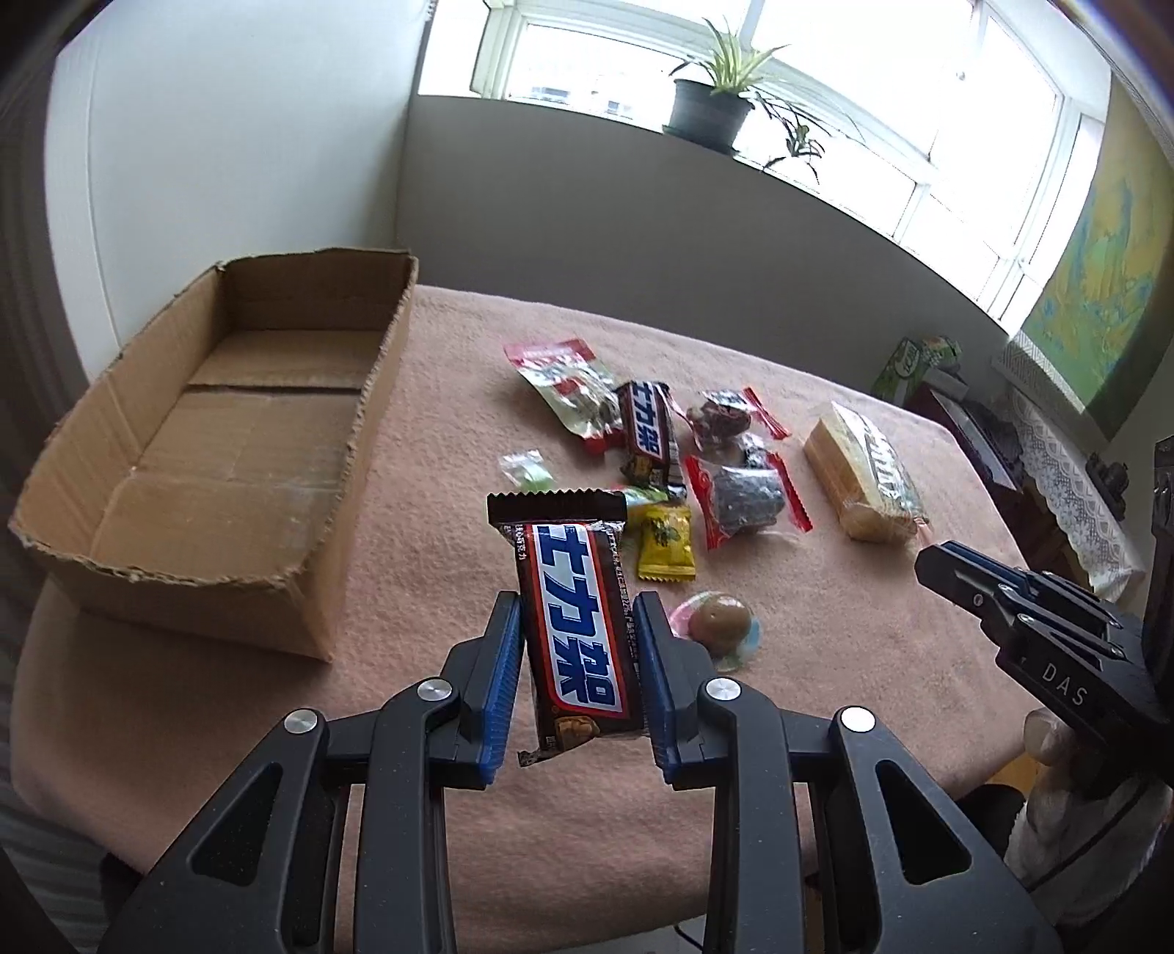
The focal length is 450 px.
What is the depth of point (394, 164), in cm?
54.7
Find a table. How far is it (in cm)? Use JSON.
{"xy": [439, 572], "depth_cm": 18.2}
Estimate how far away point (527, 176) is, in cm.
60.9
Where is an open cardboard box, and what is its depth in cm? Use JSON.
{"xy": [213, 446], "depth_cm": 18.7}
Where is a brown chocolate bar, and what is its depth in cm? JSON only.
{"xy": [576, 610], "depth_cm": 10.7}
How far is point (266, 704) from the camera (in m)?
0.12
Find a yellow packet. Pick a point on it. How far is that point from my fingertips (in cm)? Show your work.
Where the fingertips would meet: pixel (577, 605), depth ≈ 13.1 cm
Yellow packet: pixel (663, 542), depth ≈ 21.3 cm
Forward = object depth - fingertip depth = 21.3 - 13.1 = 8.2 cm
Right of the fingertips ≈ 4.1 cm
Down from the fingertips ≈ -0.9 cm
Total distance = √(forward² + right² + down²) = √(8.2² + 4.1² + (-0.9)²) = 9.2 cm
